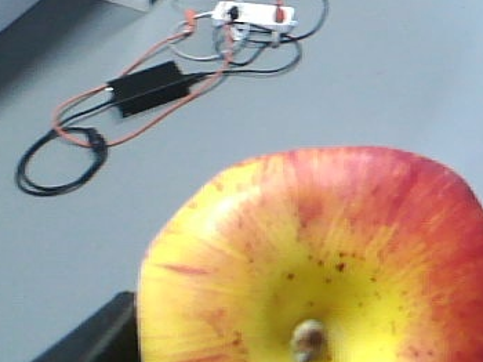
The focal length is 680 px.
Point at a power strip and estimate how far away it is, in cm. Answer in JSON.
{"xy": [228, 10], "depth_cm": 186.4}
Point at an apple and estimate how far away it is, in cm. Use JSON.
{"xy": [336, 341], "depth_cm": 10.4}
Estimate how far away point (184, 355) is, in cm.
10.0
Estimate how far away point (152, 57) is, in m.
1.776
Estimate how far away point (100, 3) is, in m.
1.932
